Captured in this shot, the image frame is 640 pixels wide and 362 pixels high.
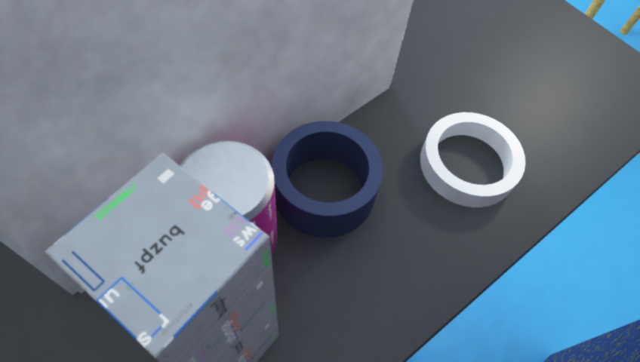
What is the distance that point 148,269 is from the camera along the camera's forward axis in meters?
0.214

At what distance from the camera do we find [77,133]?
287 mm

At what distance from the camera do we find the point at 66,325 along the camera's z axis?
40.2 cm

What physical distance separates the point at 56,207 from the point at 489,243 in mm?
367

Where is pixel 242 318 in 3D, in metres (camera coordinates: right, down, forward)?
(-0.044, 0.078, 0.274)

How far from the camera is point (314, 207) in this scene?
41.6 cm

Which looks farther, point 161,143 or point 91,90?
point 161,143

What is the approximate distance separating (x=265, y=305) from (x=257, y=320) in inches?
0.59

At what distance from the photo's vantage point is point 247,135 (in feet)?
1.368

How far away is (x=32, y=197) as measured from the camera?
0.981ft

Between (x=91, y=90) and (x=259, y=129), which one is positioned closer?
(x=91, y=90)

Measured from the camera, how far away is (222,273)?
21.5 centimetres

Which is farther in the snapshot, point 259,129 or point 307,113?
point 307,113

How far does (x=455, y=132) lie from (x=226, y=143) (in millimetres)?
263

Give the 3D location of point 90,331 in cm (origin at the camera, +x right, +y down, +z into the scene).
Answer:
(-19.1, 12.5, 40.1)

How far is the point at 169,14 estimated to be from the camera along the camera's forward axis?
0.890 feet

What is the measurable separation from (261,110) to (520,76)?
1.108 ft

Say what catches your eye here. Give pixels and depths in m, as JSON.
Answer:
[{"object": "box", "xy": [176, 268], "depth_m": 0.215}]
